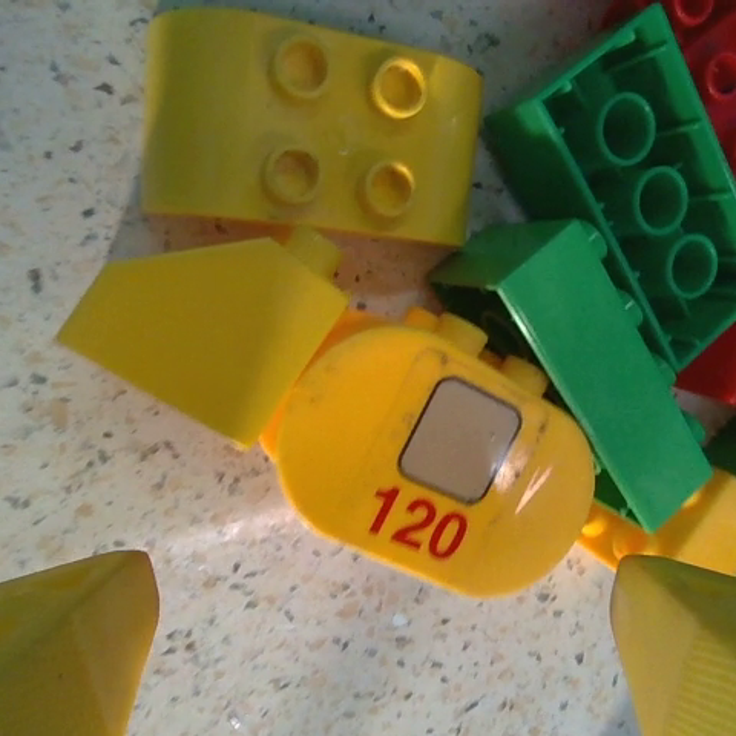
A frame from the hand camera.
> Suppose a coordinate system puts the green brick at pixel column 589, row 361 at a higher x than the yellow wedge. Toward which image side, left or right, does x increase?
right
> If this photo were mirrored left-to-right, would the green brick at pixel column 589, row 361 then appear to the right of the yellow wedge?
no
